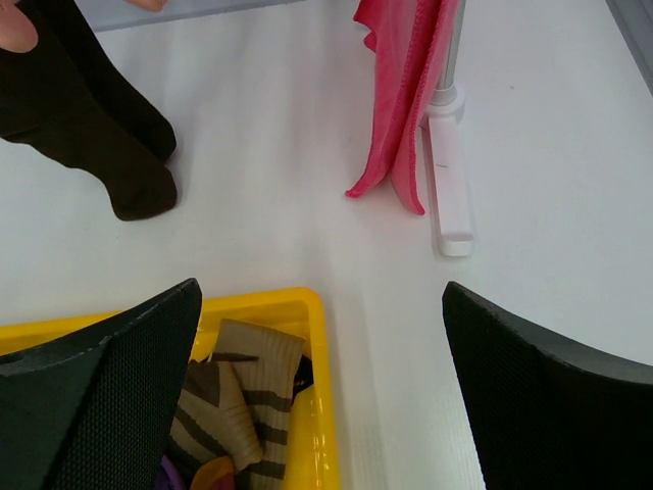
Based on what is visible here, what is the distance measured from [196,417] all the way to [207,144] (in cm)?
30.3

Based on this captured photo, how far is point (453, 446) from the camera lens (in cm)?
32.3

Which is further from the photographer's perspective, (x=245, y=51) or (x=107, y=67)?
(x=245, y=51)

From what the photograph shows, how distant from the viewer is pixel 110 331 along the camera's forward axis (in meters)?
0.096

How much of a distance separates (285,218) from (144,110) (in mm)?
196

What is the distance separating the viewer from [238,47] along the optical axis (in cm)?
53.2

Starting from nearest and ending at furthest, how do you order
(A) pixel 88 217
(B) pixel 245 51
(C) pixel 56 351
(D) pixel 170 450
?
(C) pixel 56 351 < (D) pixel 170 450 < (A) pixel 88 217 < (B) pixel 245 51

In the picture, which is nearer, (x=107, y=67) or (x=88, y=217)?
(x=107, y=67)

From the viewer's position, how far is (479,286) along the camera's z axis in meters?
0.371

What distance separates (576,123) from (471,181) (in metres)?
0.137

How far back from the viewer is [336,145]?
1.480 feet

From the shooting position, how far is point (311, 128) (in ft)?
1.525

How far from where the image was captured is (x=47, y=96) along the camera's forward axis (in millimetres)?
334

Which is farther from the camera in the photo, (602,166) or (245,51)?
(245,51)

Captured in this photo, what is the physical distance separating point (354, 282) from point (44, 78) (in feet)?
1.043

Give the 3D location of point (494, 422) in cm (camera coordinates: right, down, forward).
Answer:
(4.4, 4.7, 10.6)

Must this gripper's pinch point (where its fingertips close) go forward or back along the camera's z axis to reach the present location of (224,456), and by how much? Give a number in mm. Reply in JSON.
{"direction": "forward", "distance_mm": 155}

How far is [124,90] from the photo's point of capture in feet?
1.345

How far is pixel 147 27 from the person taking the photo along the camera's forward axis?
569mm

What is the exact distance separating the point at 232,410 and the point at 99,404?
237mm

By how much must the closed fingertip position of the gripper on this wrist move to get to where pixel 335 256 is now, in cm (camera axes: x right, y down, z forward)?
(1.0, -0.6, 25.0)

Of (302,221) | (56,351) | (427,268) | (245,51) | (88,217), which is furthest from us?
(245,51)

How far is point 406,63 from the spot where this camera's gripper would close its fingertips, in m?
0.177

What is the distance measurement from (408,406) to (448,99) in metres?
0.308

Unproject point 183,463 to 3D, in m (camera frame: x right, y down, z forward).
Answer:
(-0.116, 0.175, 0.316)

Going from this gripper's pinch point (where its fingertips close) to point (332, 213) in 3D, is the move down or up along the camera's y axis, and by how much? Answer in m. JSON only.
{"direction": "up", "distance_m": 0.050}

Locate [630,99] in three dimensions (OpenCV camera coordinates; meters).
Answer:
(0.329, -0.158, 0.431)
